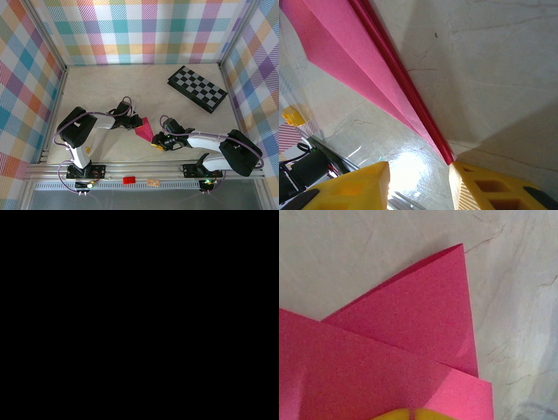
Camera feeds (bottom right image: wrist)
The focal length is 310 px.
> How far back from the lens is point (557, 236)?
around 16.4 cm
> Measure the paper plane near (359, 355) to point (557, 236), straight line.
around 13.7 cm
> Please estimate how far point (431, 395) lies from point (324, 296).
around 4.7 cm
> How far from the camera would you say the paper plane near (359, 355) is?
around 7.3 cm
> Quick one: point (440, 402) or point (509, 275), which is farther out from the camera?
point (509, 275)
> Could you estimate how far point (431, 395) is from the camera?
around 9.4 cm
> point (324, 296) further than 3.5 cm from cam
yes
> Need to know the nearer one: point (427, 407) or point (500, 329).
point (427, 407)
